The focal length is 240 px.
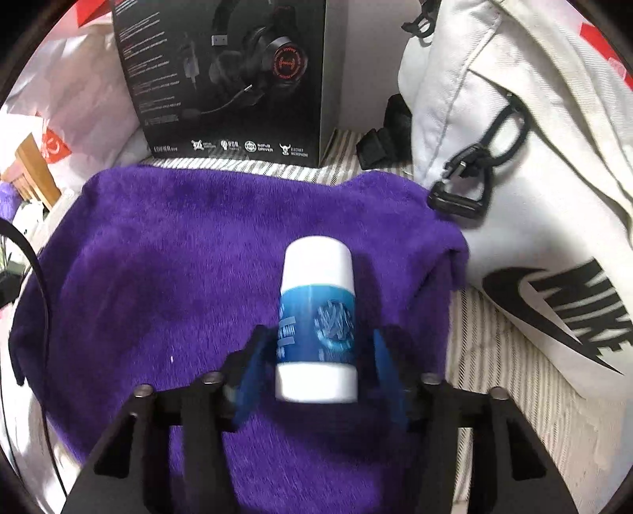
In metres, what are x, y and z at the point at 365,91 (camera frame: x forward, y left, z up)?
(0.206, -0.046, 0.191)

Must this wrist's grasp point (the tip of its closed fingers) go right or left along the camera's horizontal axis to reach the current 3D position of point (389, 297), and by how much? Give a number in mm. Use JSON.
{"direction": "right", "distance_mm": 37}

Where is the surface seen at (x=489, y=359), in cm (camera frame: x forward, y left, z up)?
(12.4, -10.9, -5.9)

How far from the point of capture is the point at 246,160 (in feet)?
0.692

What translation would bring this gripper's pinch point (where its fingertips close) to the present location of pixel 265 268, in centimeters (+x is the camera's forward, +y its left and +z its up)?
(1.6, 3.6, 3.8)

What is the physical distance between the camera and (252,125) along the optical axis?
176 mm

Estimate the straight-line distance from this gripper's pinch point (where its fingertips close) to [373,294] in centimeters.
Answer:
3.7

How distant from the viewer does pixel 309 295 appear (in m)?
0.101

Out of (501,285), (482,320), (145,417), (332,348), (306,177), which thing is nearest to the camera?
(145,417)

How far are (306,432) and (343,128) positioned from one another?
28.7cm

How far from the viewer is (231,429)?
0.061 metres

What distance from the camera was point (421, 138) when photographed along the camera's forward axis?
0.116 metres

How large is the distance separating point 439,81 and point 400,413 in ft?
0.467

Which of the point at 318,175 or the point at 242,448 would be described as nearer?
the point at 242,448

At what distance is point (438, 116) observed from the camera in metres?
0.094

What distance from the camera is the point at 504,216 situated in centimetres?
9.1

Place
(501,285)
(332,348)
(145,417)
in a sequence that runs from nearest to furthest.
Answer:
(145,417) → (332,348) → (501,285)

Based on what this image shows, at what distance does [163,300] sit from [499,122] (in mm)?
205

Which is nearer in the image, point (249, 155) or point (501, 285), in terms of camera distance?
point (501, 285)

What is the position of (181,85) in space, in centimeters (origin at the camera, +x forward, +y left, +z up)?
(14.0, 12.5, 16.3)

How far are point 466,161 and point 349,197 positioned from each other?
7.0 cm

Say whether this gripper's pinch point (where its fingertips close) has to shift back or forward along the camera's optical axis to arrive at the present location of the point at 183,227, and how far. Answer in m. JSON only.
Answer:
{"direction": "forward", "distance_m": 0.030}

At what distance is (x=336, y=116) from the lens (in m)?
0.223

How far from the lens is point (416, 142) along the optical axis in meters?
0.123

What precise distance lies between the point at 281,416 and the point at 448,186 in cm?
14.0

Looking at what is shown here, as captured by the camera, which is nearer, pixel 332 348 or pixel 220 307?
pixel 332 348

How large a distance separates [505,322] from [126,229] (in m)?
0.316
